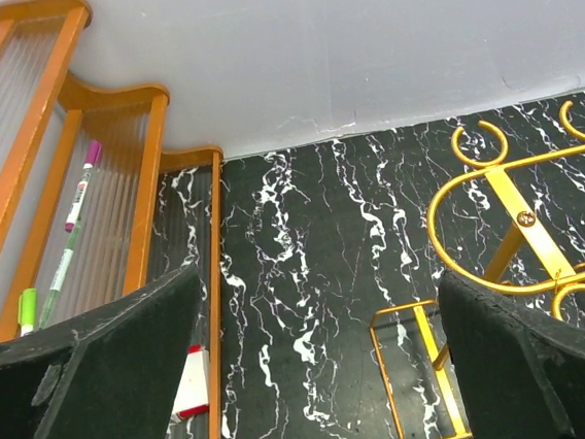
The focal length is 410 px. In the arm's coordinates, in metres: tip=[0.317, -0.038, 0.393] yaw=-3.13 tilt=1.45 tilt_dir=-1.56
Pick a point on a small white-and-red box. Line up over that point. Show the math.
Small white-and-red box: pixel (191, 402)
Where the gripper would land: (334, 420)
Error right in the picture ≈ -0.167 m
Error up in the picture ≈ 0.015 m
Picture right, in the arm's axes = (cos(yaw), sin(yaw)) = (cos(-3.13), sin(-3.13)) = (-1.000, -0.012)
Picture up, in the arm's axes = (-sin(yaw), cos(yaw)) = (0.012, -1.000)
Move = error right * picture right + error up * picture up = -0.167 * (-1.000, -0.012) + 0.015 * (0.012, -1.000) = (0.167, -0.013) m
Goal = tip + move = (0.317, -0.038) + (0.167, -0.013) = (0.484, -0.051) m
Distance to move = sqrt(0.167^2 + (-0.013)^2) = 0.168 m
Lined up to begin with (within 0.02 m)? 0.168 >= 0.02, so no
